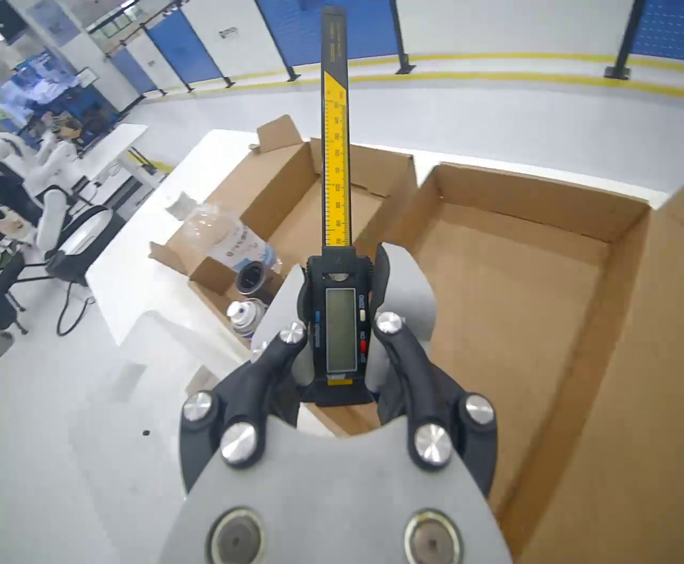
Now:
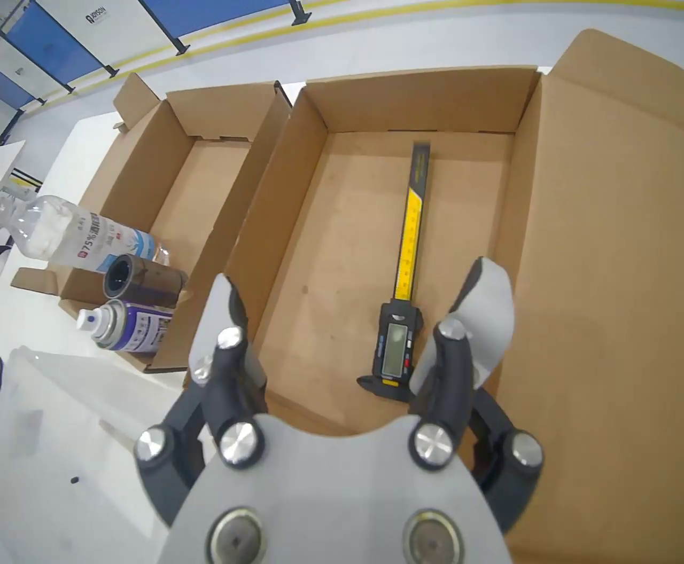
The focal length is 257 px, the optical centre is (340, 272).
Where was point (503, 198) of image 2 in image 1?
[593, 299]
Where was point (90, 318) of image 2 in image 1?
[240, 310]
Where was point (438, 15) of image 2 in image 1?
[539, 86]
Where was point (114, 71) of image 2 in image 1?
[231, 83]
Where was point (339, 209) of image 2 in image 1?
[439, 268]
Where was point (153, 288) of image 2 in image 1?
[269, 291]
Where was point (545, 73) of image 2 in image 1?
[654, 208]
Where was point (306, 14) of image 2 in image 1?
[411, 66]
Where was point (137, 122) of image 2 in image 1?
[273, 150]
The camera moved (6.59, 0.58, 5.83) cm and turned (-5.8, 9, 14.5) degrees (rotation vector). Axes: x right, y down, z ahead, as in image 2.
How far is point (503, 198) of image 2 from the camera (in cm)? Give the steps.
Match in image 1: (593, 299)
Lens distortion: too large to triangulate
Estimated depth ≈ 22.2 cm
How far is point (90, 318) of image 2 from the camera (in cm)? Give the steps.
Match in image 1: (240, 310)
Lens distortion: too large to triangulate
Estimated depth ≈ 19.2 cm
